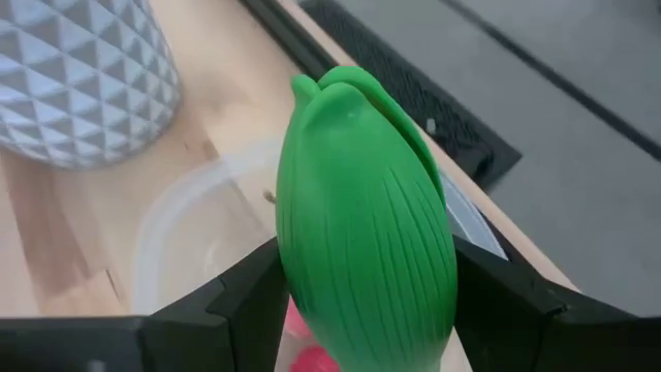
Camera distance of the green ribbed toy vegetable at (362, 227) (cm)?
Its depth is about 7.1 centimetres.

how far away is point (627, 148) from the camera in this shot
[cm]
Point (627, 148) sits about 131.1 centimetres away.

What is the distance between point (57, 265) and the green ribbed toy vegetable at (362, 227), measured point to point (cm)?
approx 22.0 centimetres

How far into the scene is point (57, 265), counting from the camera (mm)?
202 millimetres, roughly.

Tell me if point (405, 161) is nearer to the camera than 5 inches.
yes

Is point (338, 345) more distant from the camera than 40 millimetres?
yes

